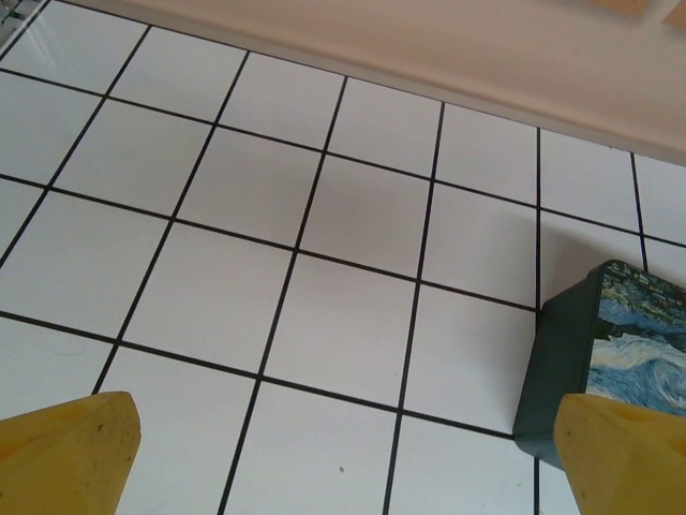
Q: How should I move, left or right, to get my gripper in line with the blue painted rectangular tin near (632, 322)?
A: right
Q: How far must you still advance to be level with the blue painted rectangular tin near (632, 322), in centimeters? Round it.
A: about 15 centimeters
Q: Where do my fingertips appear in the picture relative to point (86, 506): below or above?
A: above
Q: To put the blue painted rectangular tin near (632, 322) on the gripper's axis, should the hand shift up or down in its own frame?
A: down
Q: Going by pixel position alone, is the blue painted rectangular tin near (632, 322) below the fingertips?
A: no
